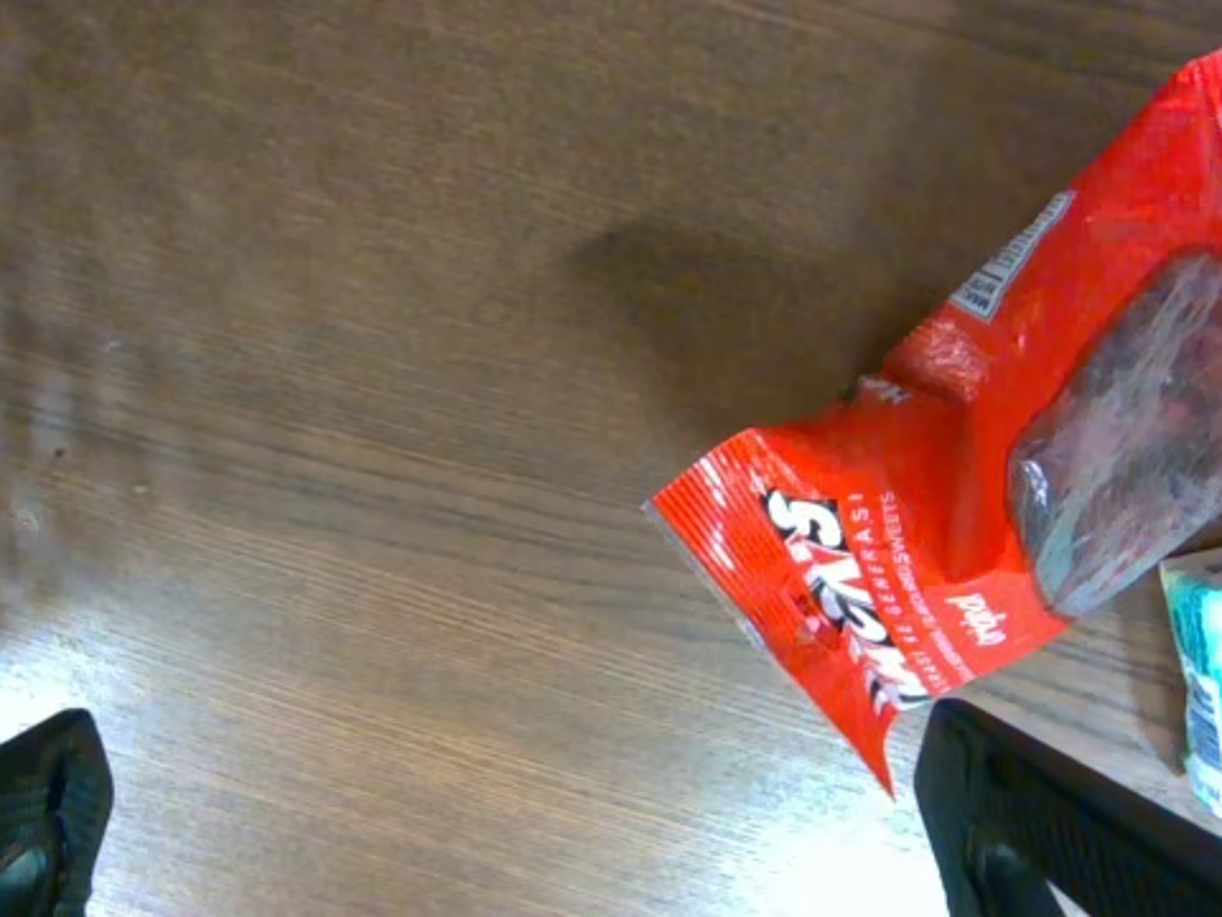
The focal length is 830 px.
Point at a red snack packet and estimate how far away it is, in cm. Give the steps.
Location: (915, 526)
Edge pixels: (958, 292), (1173, 547)
Apparent size = √((1173 - 958)² + (547 - 292)²) = 334 px
True size ≈ 7.6 cm
Depth = focal length × true size / apparent size = 830 × 7.6 / 334 = 18.9 cm
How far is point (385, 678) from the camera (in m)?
0.266
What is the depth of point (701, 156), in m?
0.220
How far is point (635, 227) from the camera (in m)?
0.226
